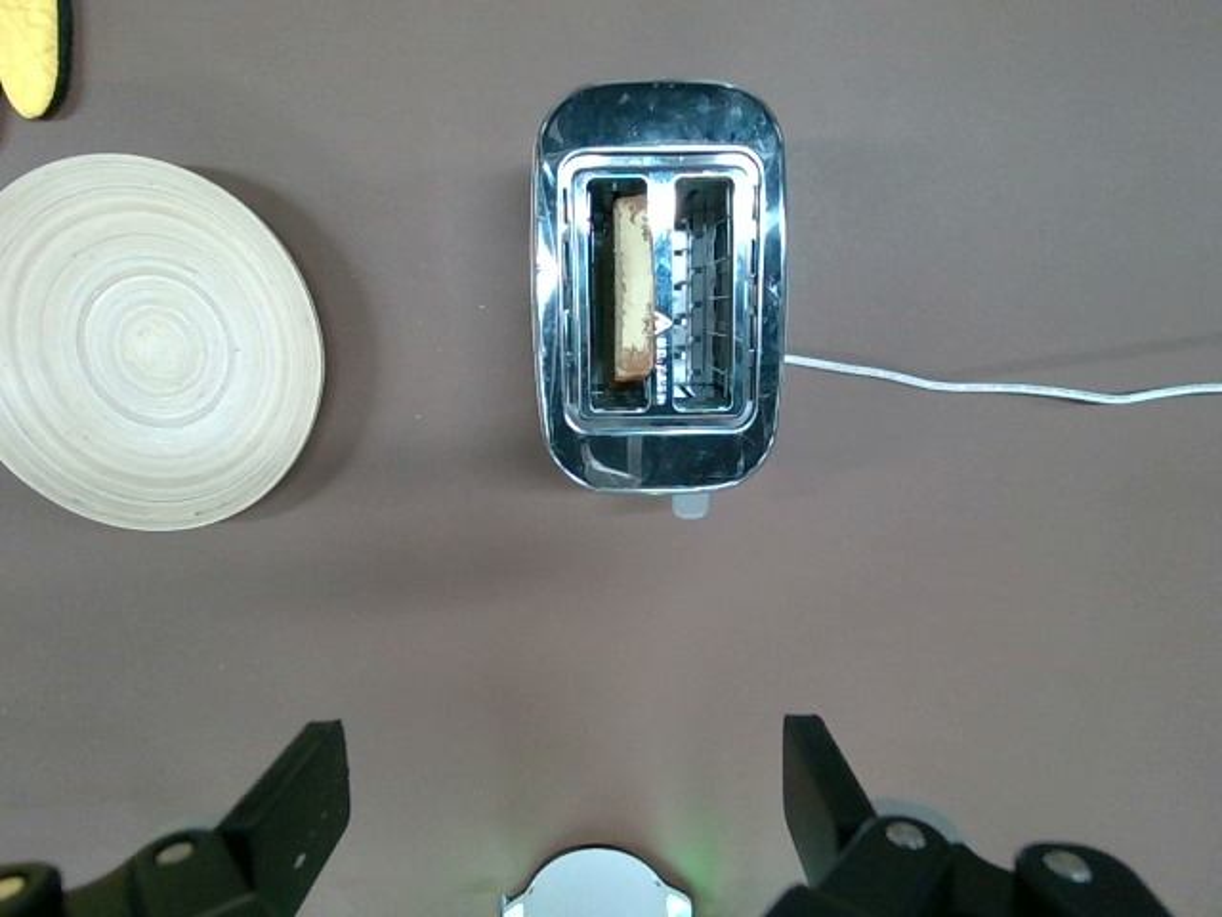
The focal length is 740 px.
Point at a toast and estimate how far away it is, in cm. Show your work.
Location: (631, 298)
Edge pixels: (633, 197), (633, 381)
Size in the image = 381 − 197 = 184 px
True size ≈ 10.9 cm
Depth = focal length × true size ÷ size in the image = 740 × 10.9 ÷ 184 = 43.8 cm
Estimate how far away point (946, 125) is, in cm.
60.0
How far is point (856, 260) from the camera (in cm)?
62.1
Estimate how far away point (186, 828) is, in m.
0.723
